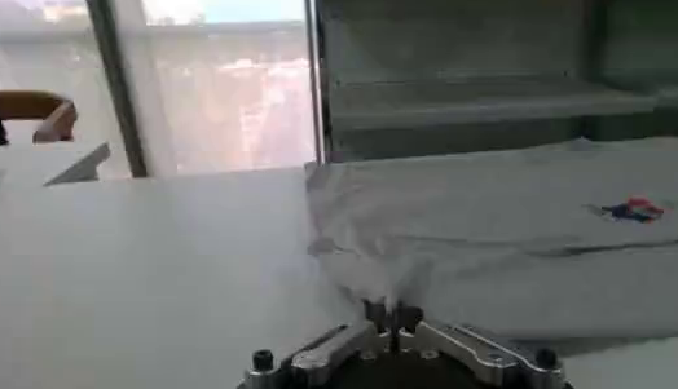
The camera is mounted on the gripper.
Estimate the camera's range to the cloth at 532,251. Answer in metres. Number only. 0.32
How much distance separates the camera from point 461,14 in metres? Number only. 1.35
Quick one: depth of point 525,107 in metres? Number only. 1.08
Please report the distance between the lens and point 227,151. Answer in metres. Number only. 1.68
